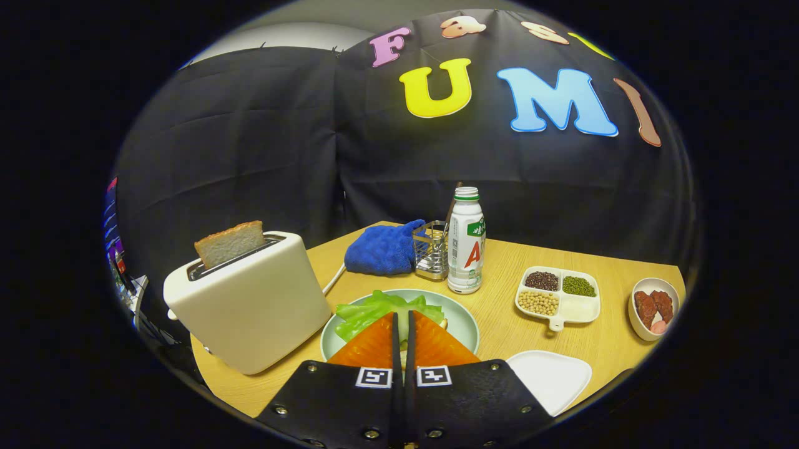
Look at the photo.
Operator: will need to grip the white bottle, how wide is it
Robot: About 0.059m
